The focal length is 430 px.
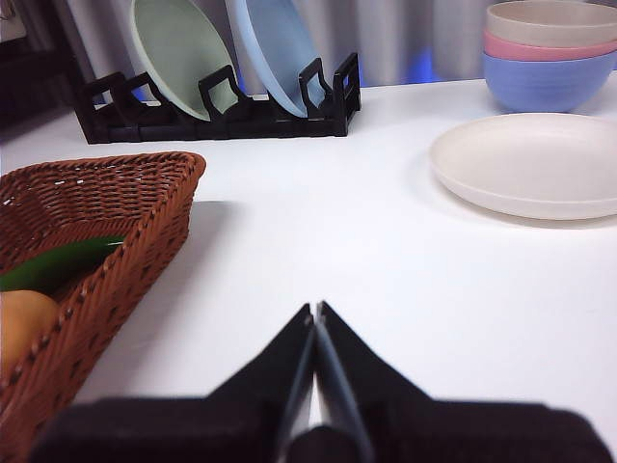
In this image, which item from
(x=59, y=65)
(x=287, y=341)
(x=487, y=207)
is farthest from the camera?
(x=59, y=65)

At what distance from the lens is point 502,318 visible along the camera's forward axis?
0.867 ft

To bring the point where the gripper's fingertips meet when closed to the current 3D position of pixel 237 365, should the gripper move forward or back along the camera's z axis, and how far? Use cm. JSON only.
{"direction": "forward", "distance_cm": 13.7}

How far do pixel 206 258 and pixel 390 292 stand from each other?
15.7 centimetres

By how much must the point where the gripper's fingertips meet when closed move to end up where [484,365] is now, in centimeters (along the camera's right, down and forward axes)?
(9.1, 4.4, 11.5)

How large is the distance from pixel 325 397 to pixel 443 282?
0.690ft

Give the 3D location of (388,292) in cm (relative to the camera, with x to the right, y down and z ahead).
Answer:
(5.0, 4.3, 29.8)

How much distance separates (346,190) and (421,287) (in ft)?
0.55

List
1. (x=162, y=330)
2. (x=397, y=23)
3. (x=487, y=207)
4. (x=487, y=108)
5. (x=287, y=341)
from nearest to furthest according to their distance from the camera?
1. (x=287, y=341)
2. (x=162, y=330)
3. (x=487, y=207)
4. (x=487, y=108)
5. (x=397, y=23)

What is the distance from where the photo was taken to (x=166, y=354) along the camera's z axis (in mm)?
273

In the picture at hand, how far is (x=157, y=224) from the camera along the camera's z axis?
0.970 feet

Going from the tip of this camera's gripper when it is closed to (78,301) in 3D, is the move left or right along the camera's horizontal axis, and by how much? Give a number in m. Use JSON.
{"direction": "left", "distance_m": 0.122}

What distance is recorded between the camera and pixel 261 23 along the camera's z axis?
1.856 feet

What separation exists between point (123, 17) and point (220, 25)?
180 mm

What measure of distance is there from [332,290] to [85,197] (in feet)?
0.86

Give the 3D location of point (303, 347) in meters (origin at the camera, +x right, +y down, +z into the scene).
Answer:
(-0.003, 0.027, 0.099)

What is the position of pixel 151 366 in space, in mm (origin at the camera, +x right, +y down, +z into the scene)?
(-100, 83, 267)

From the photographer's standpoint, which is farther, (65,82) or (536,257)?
(65,82)

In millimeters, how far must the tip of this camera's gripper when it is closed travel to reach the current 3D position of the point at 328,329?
15

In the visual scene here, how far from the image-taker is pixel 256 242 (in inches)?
14.69

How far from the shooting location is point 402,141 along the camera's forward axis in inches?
20.82

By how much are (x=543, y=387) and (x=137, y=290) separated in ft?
0.84

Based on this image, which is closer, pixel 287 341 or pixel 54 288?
pixel 287 341

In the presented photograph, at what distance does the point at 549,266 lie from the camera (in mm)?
299

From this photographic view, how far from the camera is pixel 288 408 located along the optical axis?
0.08 meters

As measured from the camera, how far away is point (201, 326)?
292mm

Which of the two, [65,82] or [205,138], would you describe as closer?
[205,138]
